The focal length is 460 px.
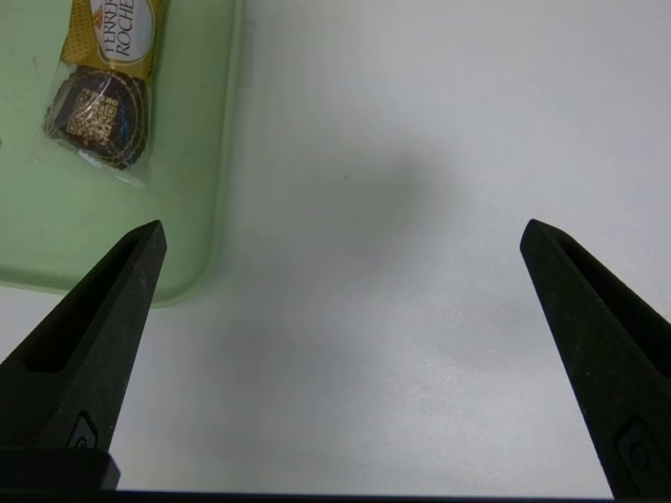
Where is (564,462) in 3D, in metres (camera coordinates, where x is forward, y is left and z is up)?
(0.224, -0.110, -0.102)

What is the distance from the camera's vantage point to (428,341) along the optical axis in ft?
0.731

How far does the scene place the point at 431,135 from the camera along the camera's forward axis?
215mm

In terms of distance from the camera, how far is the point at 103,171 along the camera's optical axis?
22.2 centimetres

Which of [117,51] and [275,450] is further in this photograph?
[275,450]

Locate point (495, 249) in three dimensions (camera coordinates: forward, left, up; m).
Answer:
(0.218, -0.075, 0.001)

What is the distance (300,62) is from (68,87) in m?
0.104

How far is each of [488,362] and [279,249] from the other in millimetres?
114

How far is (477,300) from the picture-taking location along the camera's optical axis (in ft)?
0.723

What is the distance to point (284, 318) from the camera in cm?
22.6

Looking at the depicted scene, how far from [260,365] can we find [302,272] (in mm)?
53

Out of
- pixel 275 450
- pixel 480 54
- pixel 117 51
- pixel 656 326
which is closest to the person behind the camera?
pixel 656 326

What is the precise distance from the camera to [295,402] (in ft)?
0.751

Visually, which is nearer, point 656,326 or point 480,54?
point 656,326

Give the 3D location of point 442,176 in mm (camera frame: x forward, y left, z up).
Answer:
(216, -49, 35)

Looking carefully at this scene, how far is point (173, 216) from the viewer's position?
22.2 cm

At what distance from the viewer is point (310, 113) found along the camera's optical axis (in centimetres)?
21.7

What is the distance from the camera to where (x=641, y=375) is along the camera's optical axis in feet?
0.239

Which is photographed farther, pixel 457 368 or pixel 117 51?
pixel 457 368

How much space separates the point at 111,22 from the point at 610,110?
0.721 ft

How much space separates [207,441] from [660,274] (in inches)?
9.17

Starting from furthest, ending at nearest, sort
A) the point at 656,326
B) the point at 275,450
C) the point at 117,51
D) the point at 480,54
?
the point at 275,450, the point at 480,54, the point at 117,51, the point at 656,326

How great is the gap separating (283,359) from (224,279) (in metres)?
0.050
